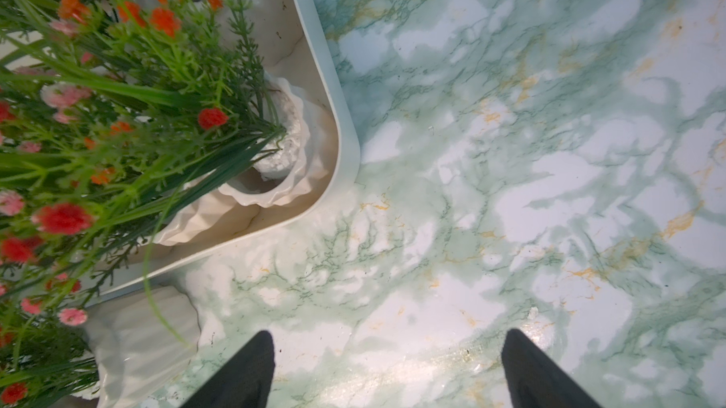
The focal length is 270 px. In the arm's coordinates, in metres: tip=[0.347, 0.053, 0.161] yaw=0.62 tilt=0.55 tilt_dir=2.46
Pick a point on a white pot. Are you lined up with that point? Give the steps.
White pot: at (140, 355)
Going straight down, the gripper lands at: (409, 263)
Error right in the image ≈ -0.215 m
Error up in the image ≈ -0.065 m
Image right, in the arm's axes = (cos(yaw), sin(yaw)) = (cos(0.62), sin(0.62)) = (0.814, 0.581)
Image up, in the arm's axes = (-sin(yaw), cos(yaw)) = (-0.581, 0.814)
Move = error right * image right + error up * image up = -0.215 * (0.814, 0.581) + (-0.065) * (-0.581, 0.814) = (-0.137, -0.178) m
New position = tip + move = (0.347, 0.053) + (-0.137, -0.178) = (0.210, -0.125) m
Distance to move = sqrt((-0.137)^2 + (-0.178)^2) = 0.225 m
Lined up (within 0.02 m)? 0.225 >= 0.02, so no
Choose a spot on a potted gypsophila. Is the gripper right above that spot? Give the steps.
Potted gypsophila: at (138, 108)
Going straight down, the gripper lands at: (409, 263)
Error right in the image ≈ -0.107 m
Error up in the image ≈ 0.085 m
Image right, in the arm's axes = (cos(yaw), sin(yaw)) = (cos(0.62), sin(0.62)) = (0.814, 0.581)
Image up, in the arm's axes = (-sin(yaw), cos(yaw)) = (-0.581, 0.814)
Move = error right * image right + error up * image up = -0.107 * (0.814, 0.581) + 0.085 * (-0.581, 0.814) = (-0.136, 0.007) m
New position = tip + move = (0.347, 0.053) + (-0.136, 0.007) = (0.211, 0.060) m
Distance to move = sqrt((-0.136)^2 + 0.007^2) = 0.136 m
Lined up (within 0.02 m)? 0.136 >= 0.02, so no
